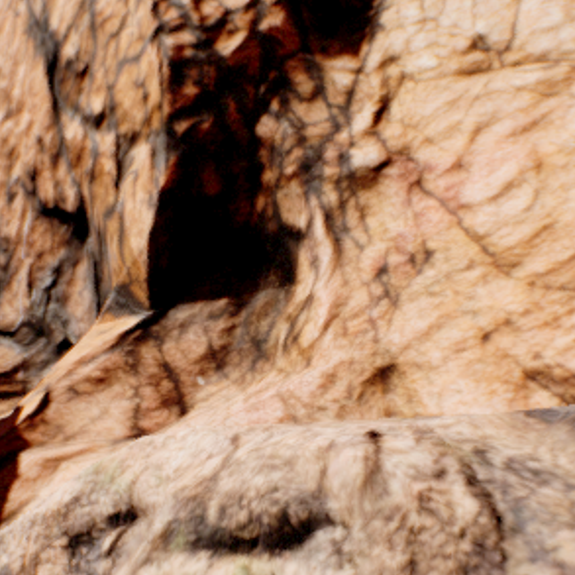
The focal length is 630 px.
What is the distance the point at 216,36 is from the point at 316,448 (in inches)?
471

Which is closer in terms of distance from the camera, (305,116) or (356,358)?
(356,358)

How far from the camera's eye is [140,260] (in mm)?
13059

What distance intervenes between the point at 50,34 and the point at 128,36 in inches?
155

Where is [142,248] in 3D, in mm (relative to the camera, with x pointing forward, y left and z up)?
(13020, 2961, 712)

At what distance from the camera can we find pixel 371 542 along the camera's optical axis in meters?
2.96

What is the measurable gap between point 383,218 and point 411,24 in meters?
4.95

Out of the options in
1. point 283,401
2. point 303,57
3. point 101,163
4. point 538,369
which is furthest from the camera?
point 101,163

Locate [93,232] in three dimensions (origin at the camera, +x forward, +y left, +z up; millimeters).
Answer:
(15674, 4753, 1235)

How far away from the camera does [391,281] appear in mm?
10055

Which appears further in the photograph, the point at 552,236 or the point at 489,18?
the point at 489,18

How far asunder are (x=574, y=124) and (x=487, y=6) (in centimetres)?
394

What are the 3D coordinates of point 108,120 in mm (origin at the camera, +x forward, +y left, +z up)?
(15071, 4086, 3671)

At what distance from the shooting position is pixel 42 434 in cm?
971

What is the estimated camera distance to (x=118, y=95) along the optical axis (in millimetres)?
14857

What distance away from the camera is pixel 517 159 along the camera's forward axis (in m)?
10.3

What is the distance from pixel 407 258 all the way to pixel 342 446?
23.8ft

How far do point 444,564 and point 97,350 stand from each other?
32.8 ft

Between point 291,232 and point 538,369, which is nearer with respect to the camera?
point 538,369

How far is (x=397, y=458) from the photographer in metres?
3.07

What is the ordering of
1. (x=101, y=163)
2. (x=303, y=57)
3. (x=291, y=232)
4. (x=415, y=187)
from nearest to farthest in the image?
1. (x=415, y=187)
2. (x=291, y=232)
3. (x=303, y=57)
4. (x=101, y=163)

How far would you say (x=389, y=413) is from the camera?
8270mm

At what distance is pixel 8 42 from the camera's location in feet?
64.1
